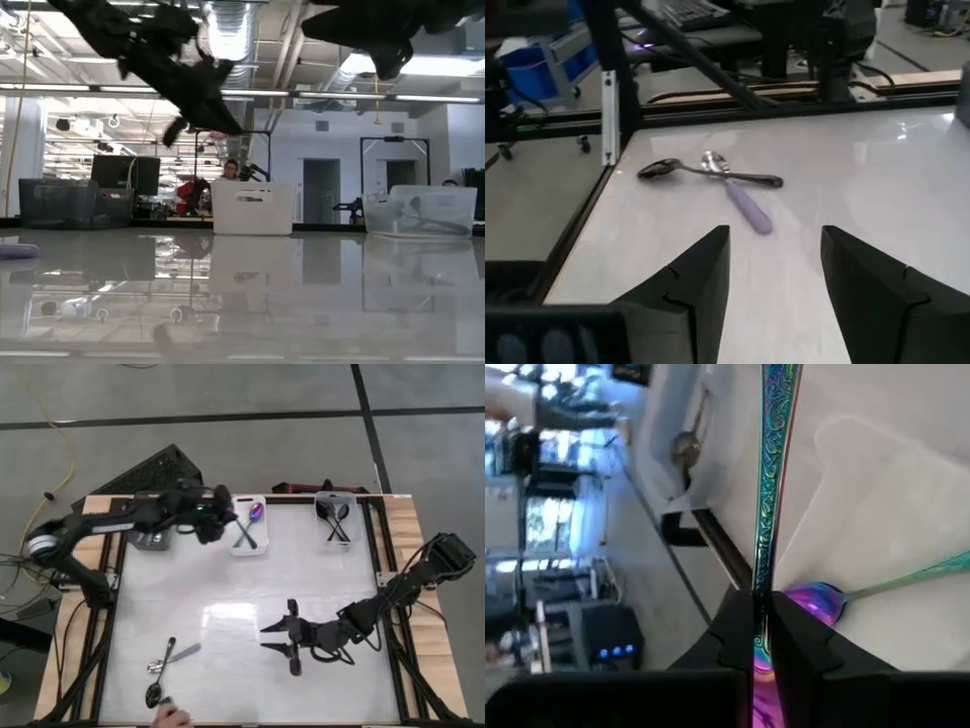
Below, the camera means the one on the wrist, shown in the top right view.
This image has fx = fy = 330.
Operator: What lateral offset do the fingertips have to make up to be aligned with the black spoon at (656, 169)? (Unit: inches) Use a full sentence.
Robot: The horizontal offset in the image from the tool tip to the black spoon at (656, 169) is 5.4 in left.
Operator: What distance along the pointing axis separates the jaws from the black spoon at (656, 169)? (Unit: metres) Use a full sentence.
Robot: The approach depth from the fingertips to the black spoon at (656, 169) is about 0.341 m.
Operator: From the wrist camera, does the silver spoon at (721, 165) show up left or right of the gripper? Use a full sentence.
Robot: To reach the silver spoon at (721, 165), the hand has to go left.
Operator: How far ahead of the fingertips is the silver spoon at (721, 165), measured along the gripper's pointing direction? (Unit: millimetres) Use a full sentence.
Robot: The along-axis distance from the fingertips to the silver spoon at (721, 165) works out to 355 mm.
